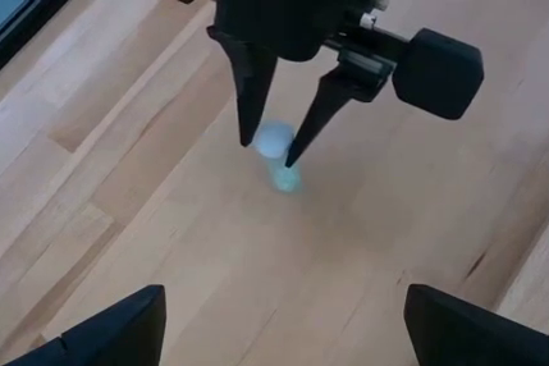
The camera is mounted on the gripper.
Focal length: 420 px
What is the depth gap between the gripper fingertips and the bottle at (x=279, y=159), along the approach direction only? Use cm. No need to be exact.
Still 19 centimeters.

